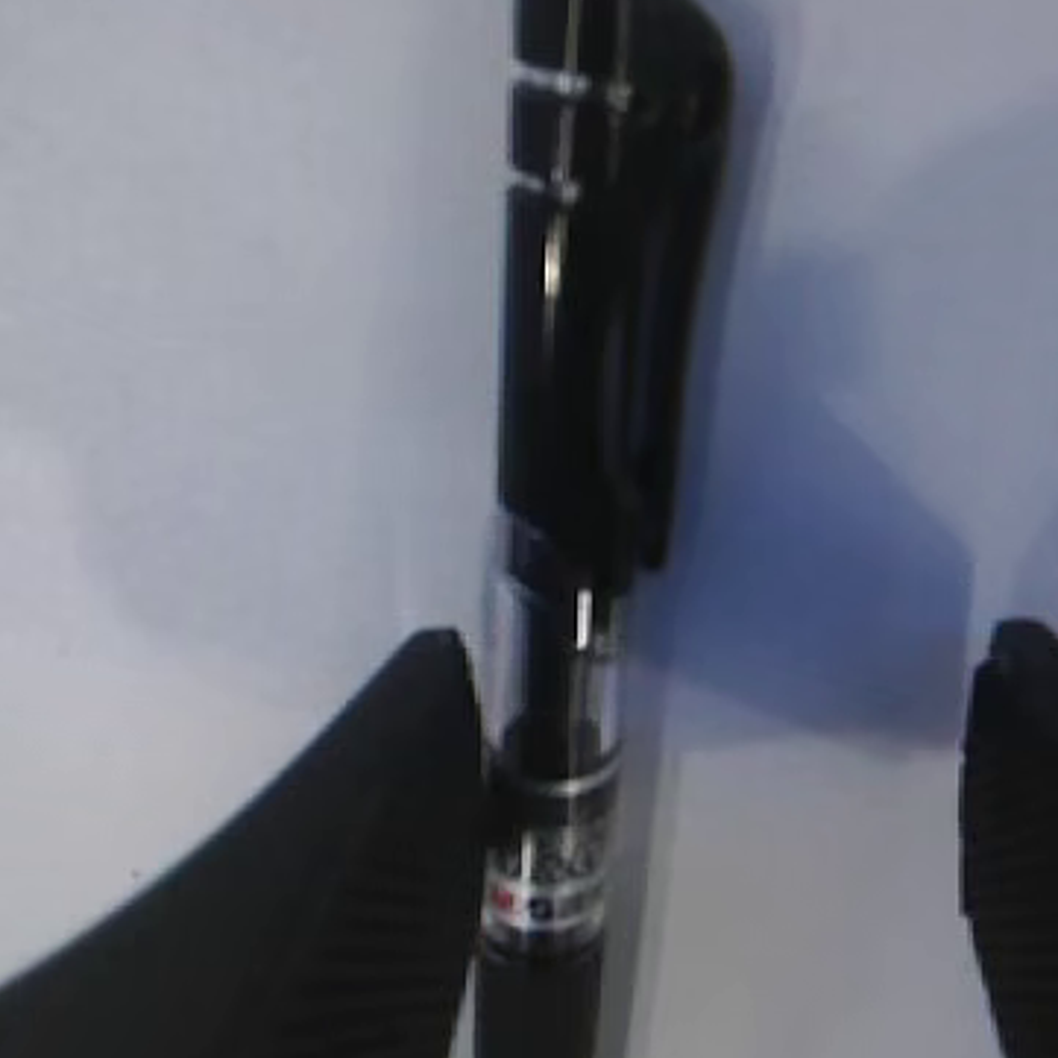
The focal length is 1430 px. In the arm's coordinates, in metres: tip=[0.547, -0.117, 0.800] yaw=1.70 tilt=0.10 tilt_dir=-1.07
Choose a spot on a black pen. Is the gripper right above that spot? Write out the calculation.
Black pen: at (619, 83)
Spot straight below the gripper: (718, 627)
Gap right in the picture ~ -0.007 m
Gap up in the picture ~ 0.050 m
Picture right, in the arm's axes = (cos(yaw), sin(yaw)) = (cos(1.70), sin(1.70)) = (-0.129, 0.992)
Picture up, in the arm's axes = (-sin(yaw), cos(yaw)) = (-0.992, -0.129)
Move = gap right * picture right + gap up * picture up = -0.007 * (-0.129, 0.992) + 0.050 * (-0.992, -0.129) = (-0.049, -0.013) m
Target = tip + move = (0.547, -0.117) + (-0.049, -0.013) = (0.498, -0.130) m
Distance to move = sqrt((-0.049)**2 + (-0.013)**2) = 0.051 m
Lined up (within 0.02 m)? 0.051 >= 0.02, so no
